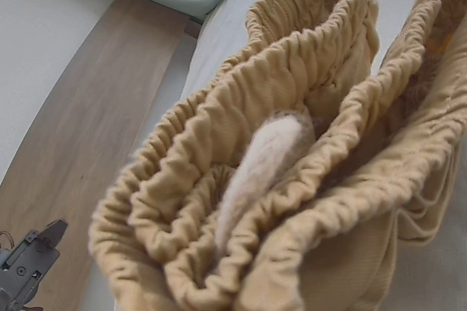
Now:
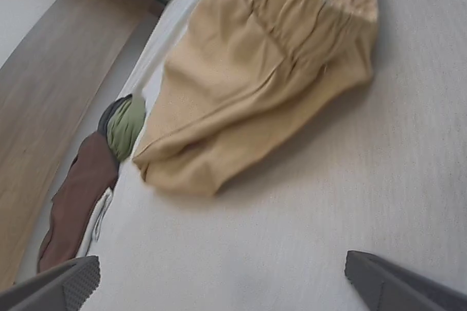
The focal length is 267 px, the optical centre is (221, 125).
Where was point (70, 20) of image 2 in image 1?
[112, 45]
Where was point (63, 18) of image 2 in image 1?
[105, 43]
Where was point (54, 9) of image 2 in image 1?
[94, 34]
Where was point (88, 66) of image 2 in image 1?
[135, 88]
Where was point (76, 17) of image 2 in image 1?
[117, 41]
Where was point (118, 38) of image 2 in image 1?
[161, 59]
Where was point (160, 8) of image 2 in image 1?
[196, 28]
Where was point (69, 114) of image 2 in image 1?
[123, 137]
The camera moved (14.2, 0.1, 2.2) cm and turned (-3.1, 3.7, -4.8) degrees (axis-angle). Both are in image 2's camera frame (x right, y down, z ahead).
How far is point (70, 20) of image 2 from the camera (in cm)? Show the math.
In image 1: (112, 45)
Lens distortion: too large to triangulate
Estimated depth ≈ 103.9 cm
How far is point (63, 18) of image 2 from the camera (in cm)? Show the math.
In image 1: (105, 43)
Lens distortion: too large to triangulate
Estimated depth ≈ 102.4 cm
